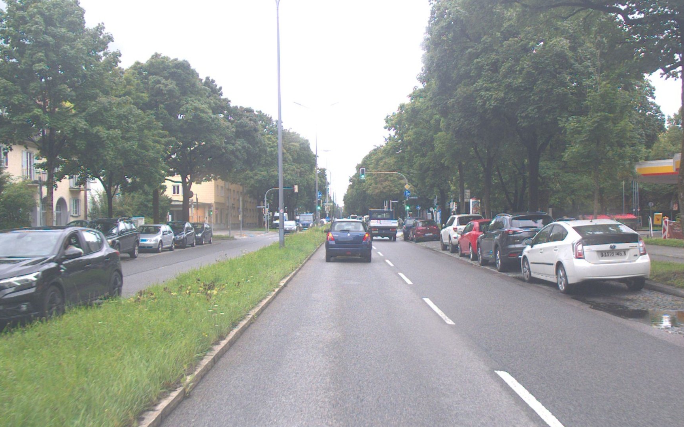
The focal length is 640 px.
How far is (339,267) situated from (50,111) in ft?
60.0

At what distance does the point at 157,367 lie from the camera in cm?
516

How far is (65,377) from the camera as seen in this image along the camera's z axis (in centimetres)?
446

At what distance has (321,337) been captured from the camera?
27.0ft

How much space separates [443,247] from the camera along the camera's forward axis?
104 ft

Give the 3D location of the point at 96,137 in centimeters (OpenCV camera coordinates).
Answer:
(-1010, -297, 2653)

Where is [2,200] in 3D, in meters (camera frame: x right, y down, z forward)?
(-19.36, -0.68, 36.92)

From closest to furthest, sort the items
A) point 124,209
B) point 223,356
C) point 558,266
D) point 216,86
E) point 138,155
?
point 223,356, point 558,266, point 138,155, point 216,86, point 124,209

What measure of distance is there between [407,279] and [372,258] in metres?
8.62

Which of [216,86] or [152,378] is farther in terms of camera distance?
[216,86]

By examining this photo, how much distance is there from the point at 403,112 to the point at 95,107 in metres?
26.3

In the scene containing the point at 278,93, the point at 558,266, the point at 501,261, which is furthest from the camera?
the point at 278,93

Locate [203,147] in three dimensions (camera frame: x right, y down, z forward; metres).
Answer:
(-10.30, -4.65, 47.78)

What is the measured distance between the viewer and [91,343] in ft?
18.4

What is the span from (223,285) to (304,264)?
9464 millimetres

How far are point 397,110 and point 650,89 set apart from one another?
2265cm

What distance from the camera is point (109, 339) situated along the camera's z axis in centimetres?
575

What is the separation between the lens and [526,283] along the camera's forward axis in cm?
1547

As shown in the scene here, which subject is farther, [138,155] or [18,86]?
[138,155]

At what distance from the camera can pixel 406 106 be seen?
4761cm

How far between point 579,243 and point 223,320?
8452 millimetres

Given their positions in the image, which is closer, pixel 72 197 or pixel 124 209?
pixel 72 197

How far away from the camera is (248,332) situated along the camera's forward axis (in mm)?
8546
